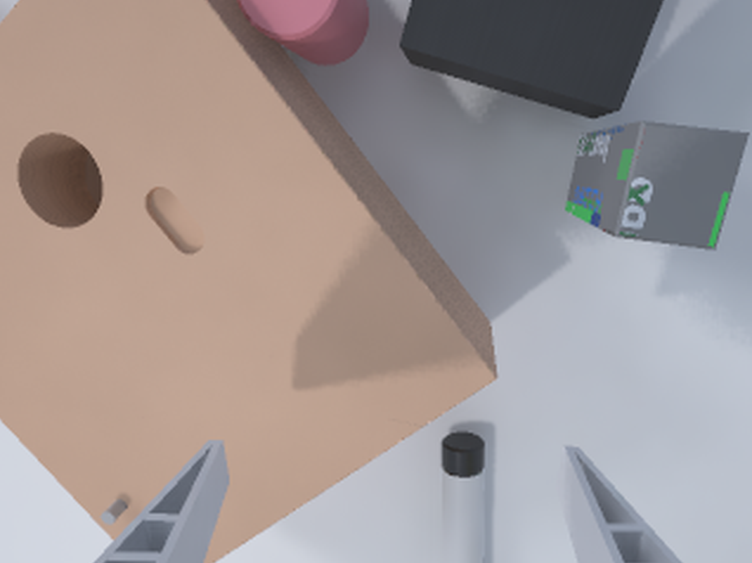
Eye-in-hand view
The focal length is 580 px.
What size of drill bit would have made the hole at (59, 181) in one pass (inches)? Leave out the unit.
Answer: 1
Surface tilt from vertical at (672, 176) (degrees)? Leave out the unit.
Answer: 90
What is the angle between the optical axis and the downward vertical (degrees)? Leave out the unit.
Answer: 14
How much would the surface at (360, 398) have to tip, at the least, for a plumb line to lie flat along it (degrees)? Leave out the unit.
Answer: 90
